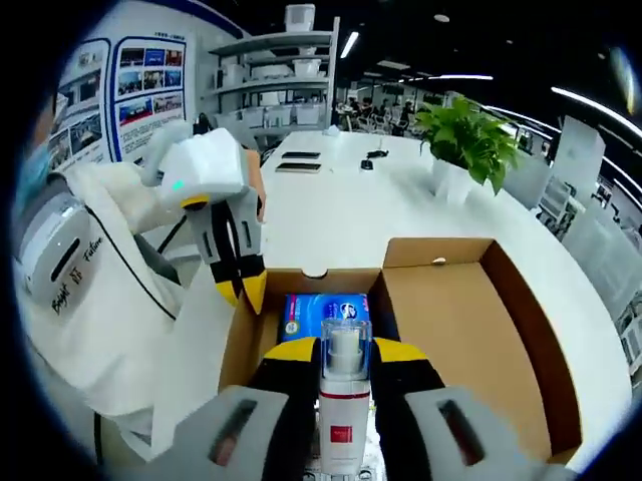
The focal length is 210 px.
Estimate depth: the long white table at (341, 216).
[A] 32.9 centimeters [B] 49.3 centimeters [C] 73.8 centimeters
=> B
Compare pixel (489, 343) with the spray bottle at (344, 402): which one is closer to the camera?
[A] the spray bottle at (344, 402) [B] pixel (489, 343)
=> A
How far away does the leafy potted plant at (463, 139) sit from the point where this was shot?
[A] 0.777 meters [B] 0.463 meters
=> B
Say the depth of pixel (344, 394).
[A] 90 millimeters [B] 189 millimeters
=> A
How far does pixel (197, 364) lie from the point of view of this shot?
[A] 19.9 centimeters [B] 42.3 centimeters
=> A
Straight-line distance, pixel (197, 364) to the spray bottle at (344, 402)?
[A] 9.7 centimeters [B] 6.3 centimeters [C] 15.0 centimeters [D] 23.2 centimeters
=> D
